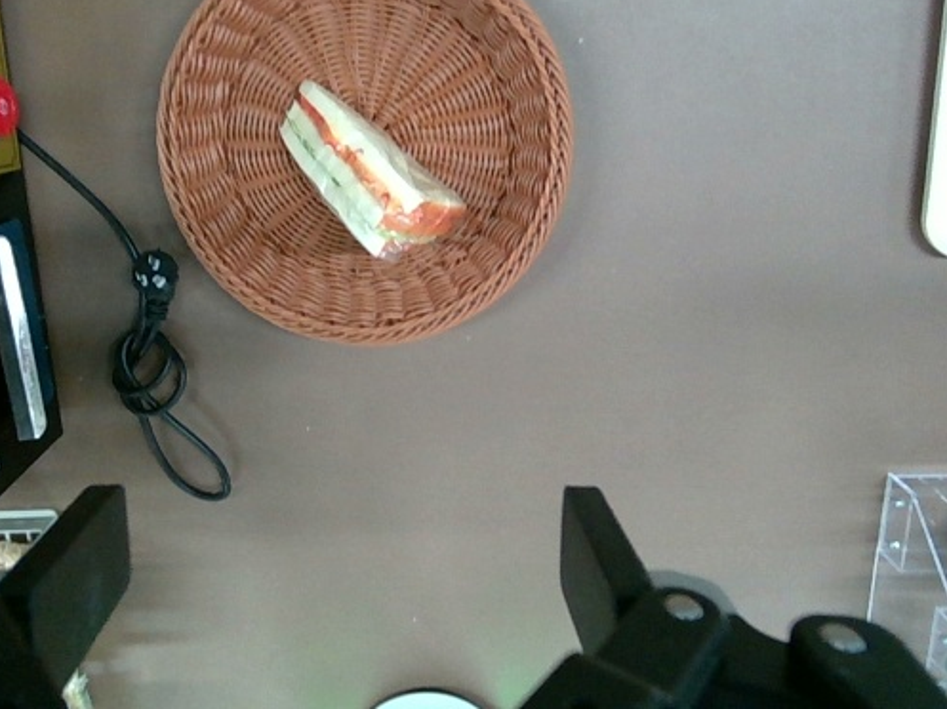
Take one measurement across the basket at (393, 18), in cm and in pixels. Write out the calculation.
Actual span ≈ 28.9 cm
Edges: (159, 135), (570, 135)
Span in the image = 570 - 159 = 411 px
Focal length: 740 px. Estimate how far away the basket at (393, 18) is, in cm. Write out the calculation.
Depth = focal length × actual span / span in the image = 740 × 28.9 / 411 = 52.0 cm
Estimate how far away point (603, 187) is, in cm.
57.8
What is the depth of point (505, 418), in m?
0.628
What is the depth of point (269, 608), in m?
0.683
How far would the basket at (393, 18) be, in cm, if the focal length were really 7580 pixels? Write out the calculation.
Depth = focal length × actual span / span in the image = 7580 × 28.9 / 411 = 533.0 cm
